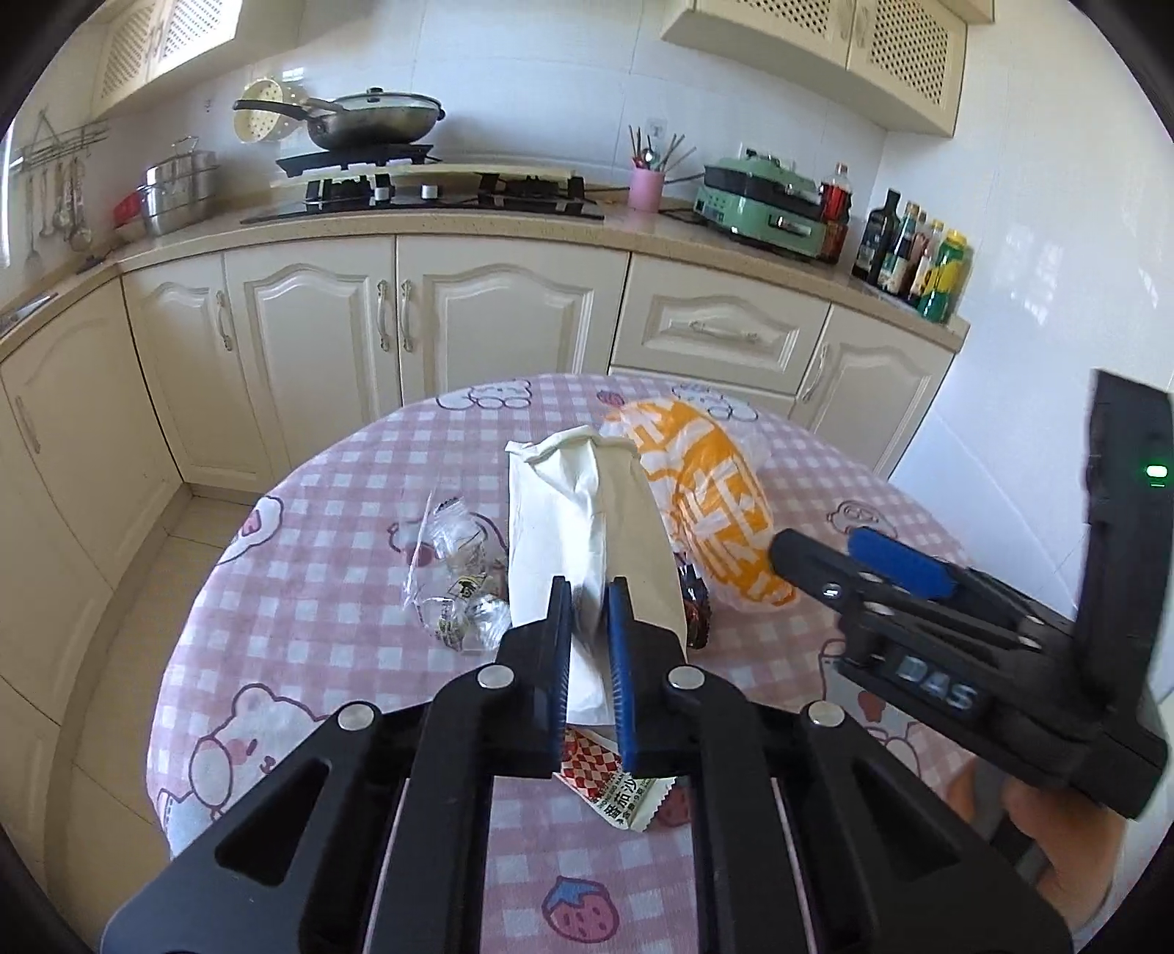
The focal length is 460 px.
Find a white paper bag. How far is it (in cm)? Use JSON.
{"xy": [585, 518], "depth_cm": 12.3}
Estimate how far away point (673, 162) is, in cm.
102.4
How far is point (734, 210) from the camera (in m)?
0.795
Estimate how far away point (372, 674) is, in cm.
17.7
